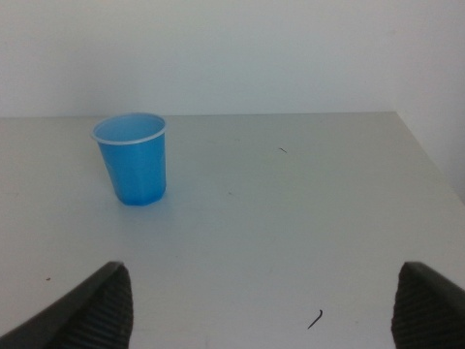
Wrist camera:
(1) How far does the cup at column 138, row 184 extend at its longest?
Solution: 92 millimeters.
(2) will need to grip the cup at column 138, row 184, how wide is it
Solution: 58 millimeters.
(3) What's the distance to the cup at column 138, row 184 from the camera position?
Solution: 429 millimeters.
